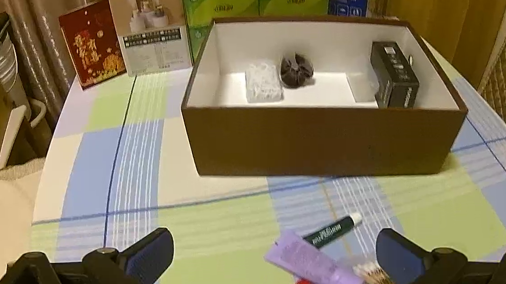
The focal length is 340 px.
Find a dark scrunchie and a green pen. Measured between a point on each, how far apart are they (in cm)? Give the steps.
Dark scrunchie: at (296, 71), depth ≈ 56.8 cm
Green pen: at (332, 231), depth ≈ 37.8 cm
Difference across the image ≈ 23.4 cm
Depth difference = 56.8 − 37.8 = 19.0 cm
Total distance = √(difference across the image² + depth difference²) = √(23.4² + 19.0²) = 30.1 cm
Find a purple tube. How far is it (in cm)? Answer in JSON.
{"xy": [314, 266], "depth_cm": 33.3}
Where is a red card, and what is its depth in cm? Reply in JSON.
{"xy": [91, 42], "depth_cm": 52.4}
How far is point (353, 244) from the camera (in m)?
0.38
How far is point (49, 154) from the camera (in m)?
0.47
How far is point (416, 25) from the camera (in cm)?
83.9
